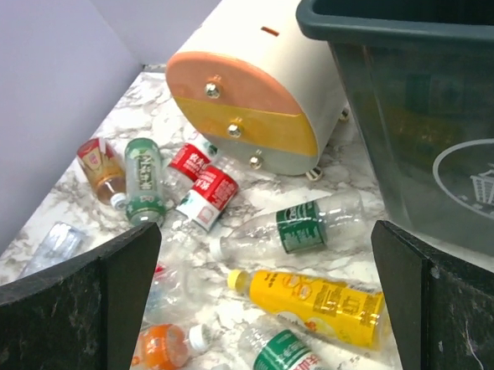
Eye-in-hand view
* **the green label located at (299, 221) width (cm):** 5.7
* **closer to camera (the yellow bottle vs the green label located at (299, 221)):** yellow bottle
* **the bin depth estimate (cm):** 19.9
